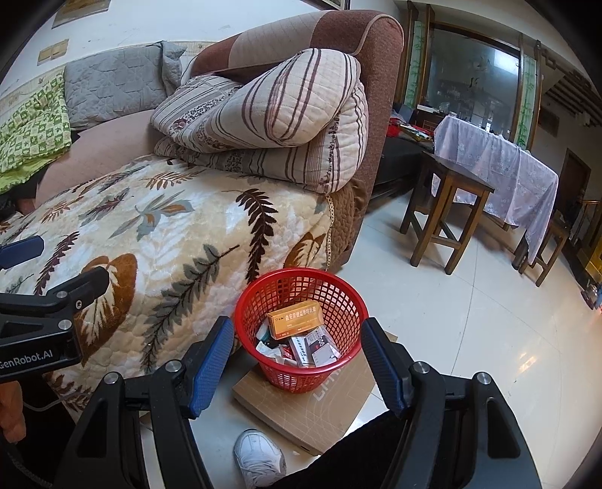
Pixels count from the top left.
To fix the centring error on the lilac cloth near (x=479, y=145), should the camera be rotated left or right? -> right
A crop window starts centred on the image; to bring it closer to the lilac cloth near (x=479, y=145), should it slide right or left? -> right
